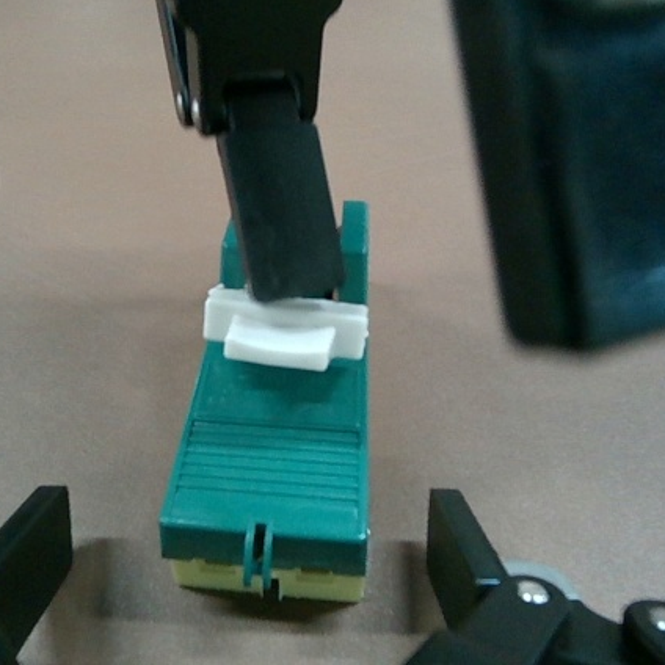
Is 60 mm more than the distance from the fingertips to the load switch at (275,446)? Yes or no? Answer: Yes.
